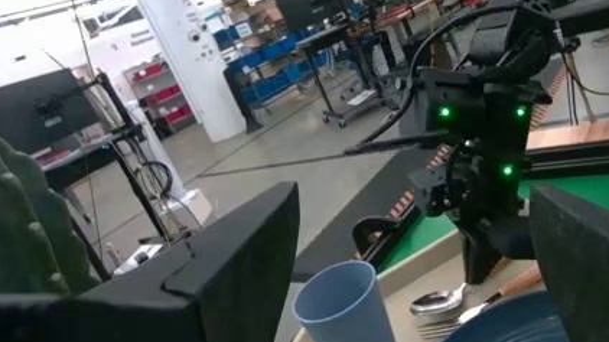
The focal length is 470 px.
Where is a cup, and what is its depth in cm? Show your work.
Position in the image: (354, 336)
Endpoints: (311, 336), (386, 314)
Apparent span = √((386 − 311)² + (336 − 314)²) = 78 px
True span ≈ 7.3 cm
Distance from the camera = focal length × true span ÷ apparent span = 470 × 7.3 ÷ 78 = 44.0 cm
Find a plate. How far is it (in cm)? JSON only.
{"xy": [510, 341], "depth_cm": 46.3}
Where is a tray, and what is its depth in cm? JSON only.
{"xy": [430, 272], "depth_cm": 62.5}
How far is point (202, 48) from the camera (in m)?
5.088
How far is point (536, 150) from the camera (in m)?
0.811
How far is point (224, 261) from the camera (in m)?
0.067
